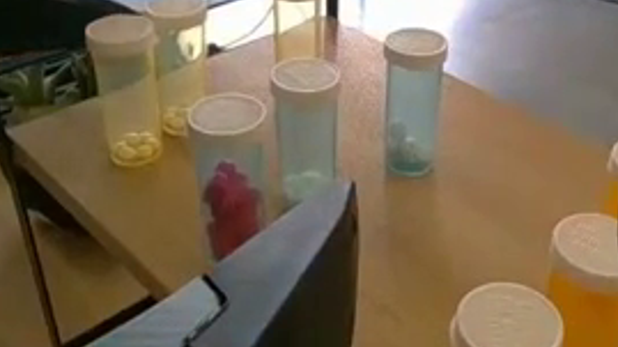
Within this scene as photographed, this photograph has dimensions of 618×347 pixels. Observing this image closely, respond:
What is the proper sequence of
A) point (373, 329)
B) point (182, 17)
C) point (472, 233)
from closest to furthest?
1. point (373, 329)
2. point (472, 233)
3. point (182, 17)

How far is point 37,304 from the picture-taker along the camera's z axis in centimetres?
47.9

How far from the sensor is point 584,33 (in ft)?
8.487

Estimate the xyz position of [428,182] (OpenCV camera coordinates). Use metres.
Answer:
(0.053, 0.004, 0.323)

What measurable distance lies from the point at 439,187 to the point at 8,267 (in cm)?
30.7

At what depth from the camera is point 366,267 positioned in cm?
28.4

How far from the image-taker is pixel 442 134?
1.155 ft

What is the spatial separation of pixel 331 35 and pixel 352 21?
230.9 cm

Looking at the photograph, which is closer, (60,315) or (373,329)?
(373,329)

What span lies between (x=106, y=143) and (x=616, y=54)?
246.2cm

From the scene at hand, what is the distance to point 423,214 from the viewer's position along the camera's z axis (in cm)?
30.6

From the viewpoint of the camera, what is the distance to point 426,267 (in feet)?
0.927

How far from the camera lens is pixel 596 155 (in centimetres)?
33.4

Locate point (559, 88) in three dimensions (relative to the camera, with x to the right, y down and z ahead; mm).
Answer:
(802, -268, 2290)

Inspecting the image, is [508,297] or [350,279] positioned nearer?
[350,279]

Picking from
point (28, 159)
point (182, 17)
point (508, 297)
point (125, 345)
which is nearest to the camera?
point (125, 345)

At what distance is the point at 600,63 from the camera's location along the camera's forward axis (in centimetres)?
241.2

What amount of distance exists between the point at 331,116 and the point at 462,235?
7.2 cm

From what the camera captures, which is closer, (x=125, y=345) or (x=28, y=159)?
(x=125, y=345)

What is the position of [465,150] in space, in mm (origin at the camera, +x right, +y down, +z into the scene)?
(73, -11, 341)

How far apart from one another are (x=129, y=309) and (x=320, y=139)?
236mm

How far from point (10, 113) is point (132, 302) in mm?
145

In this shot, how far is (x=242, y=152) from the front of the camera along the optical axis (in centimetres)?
25.3
